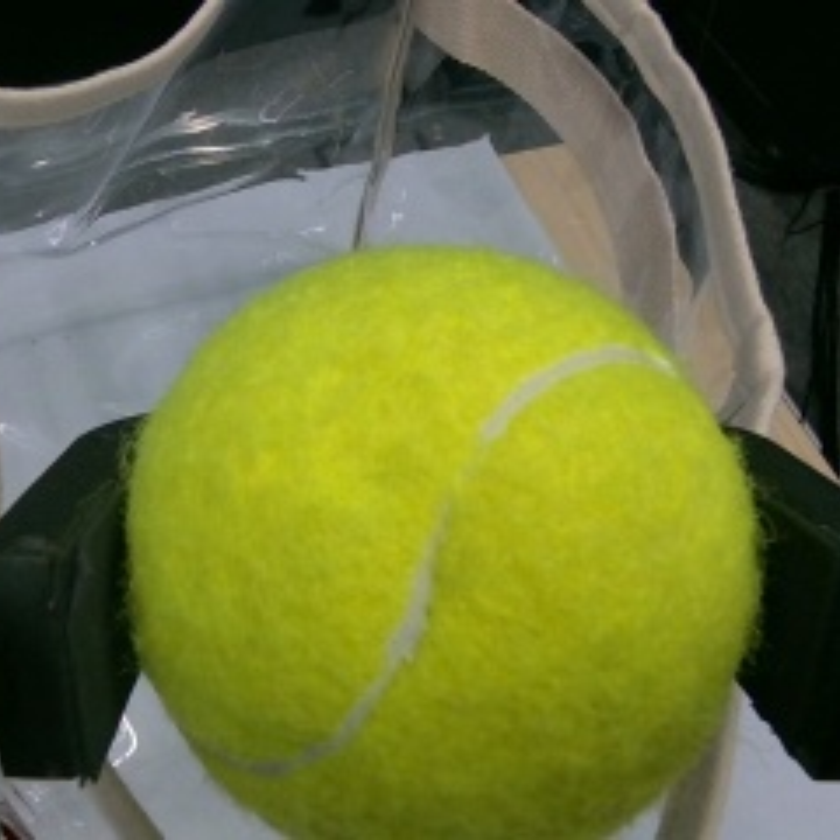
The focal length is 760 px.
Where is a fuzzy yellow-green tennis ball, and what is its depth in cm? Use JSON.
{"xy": [442, 516], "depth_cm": 6.0}
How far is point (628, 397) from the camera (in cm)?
6.7
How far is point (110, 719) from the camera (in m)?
0.076
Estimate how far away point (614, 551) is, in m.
0.061
